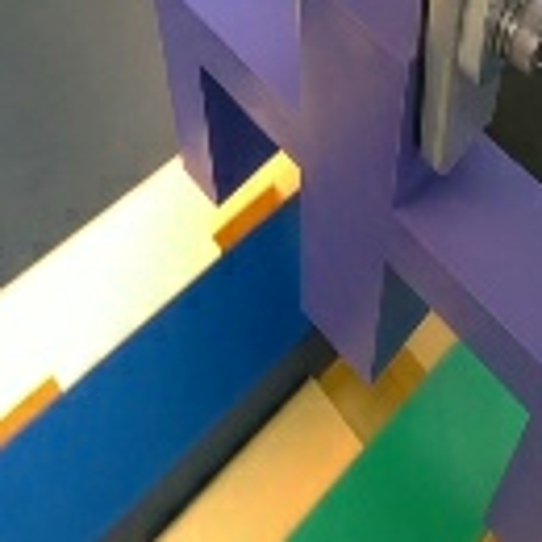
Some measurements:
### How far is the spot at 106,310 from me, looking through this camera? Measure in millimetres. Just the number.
258

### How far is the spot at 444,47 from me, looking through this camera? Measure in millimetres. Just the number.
109

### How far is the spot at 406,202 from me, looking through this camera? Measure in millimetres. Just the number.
143

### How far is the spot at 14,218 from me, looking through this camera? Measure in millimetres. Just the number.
344

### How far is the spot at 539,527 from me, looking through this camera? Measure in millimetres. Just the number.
154

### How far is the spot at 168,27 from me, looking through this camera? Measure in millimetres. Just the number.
191

